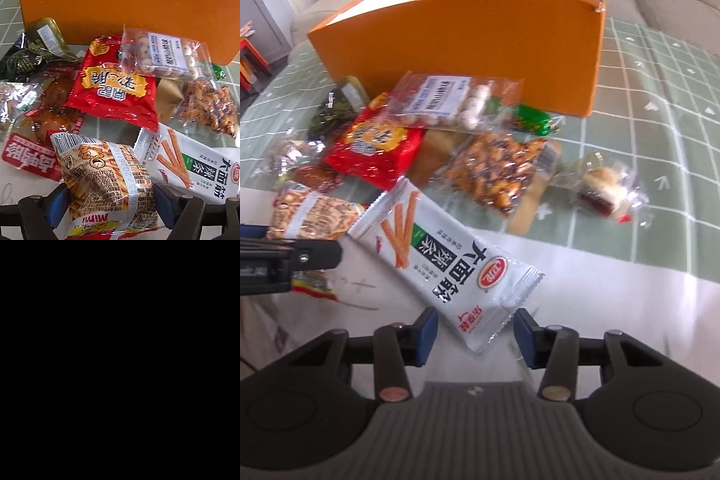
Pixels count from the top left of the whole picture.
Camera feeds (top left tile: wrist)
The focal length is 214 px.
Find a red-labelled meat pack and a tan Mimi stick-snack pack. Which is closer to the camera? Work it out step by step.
Red-labelled meat pack: pixel (32, 160), depth ≈ 18.2 cm
Tan Mimi stick-snack pack: pixel (106, 174), depth ≈ 12.3 cm
Comparison: 12.3 < 18.2
Answer: tan Mimi stick-snack pack
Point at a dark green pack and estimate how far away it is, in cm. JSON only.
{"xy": [26, 61], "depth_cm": 20.5}
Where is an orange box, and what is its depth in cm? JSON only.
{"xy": [141, 11], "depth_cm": 21.0}
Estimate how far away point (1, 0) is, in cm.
30.1
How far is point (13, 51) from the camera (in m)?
0.22
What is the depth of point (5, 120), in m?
0.18
